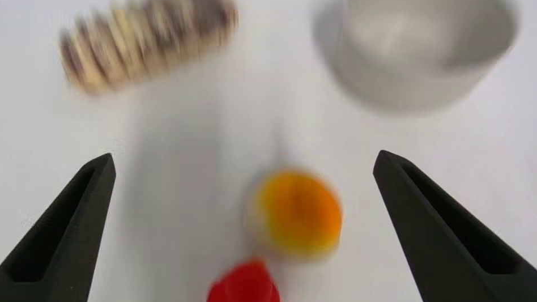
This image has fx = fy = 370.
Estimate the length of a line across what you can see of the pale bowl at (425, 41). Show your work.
True size: about 14.0 cm
Opposite edges: (321, 43), (513, 43)
Size in pixels = 513 - 321 = 192 px
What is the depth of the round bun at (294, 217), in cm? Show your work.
True size: about 5.2 cm
Opposite edges: (277, 253), (314, 176)
Size in pixels = sqrt((314 - 277)^2 + (253 - 176)^2) = 85 px
Depth = focal length * true size / size in pixels = 370 * 5.2 / 85 = 22.6 cm
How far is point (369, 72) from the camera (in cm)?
25.4
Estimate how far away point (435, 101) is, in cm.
26.4
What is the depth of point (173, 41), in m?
0.299
